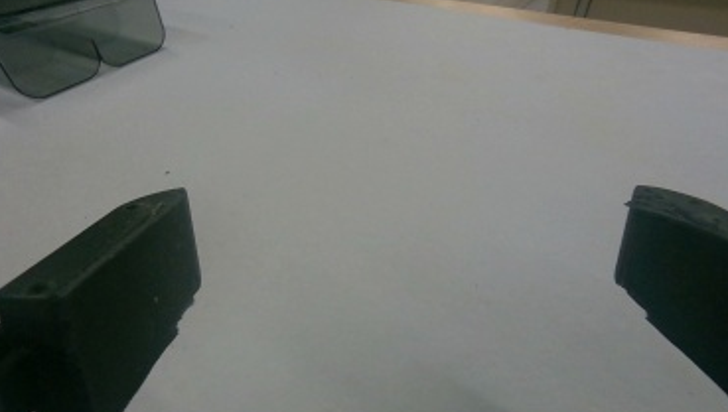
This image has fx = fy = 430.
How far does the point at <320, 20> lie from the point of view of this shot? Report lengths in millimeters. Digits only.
406
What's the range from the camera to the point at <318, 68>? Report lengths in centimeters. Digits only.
32.3
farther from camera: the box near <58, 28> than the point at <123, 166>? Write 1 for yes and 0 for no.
1
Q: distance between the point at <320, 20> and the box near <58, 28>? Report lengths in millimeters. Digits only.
208
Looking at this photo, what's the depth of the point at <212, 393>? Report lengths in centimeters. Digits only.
13.4
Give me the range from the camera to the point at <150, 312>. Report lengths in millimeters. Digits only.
74
